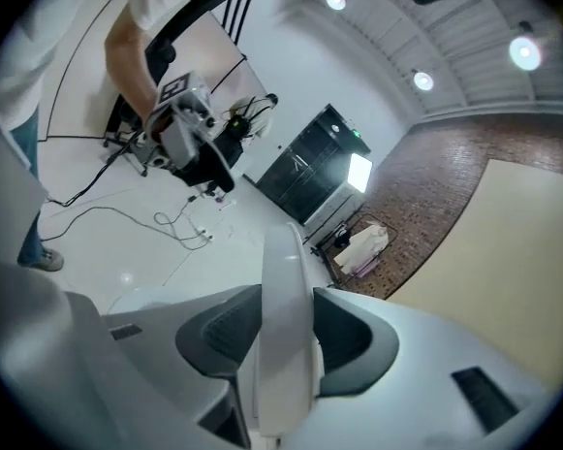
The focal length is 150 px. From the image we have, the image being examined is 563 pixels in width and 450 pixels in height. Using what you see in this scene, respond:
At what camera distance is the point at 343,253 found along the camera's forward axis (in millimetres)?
2505

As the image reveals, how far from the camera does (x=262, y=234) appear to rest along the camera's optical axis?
2.234 metres

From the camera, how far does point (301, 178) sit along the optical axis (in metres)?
4.106

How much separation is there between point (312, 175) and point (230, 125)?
3103 mm

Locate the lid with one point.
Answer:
[285,287]

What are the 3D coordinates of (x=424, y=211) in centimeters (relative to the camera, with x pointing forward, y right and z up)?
(187.3, 245.6, 18.3)

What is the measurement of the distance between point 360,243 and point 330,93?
4030mm

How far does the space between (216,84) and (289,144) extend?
8.190 ft

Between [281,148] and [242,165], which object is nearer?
[242,165]

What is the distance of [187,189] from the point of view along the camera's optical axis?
1589mm

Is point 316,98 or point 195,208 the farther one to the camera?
point 316,98

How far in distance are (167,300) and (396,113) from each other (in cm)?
627.2

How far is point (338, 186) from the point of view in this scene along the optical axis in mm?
4181

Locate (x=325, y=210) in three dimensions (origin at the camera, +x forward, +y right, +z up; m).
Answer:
(4.149, 1.275, 0.404)

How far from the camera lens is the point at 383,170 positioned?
3493 mm

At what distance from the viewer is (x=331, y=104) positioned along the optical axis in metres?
3.161

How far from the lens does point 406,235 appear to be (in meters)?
2.002

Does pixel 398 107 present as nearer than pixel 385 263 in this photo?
No
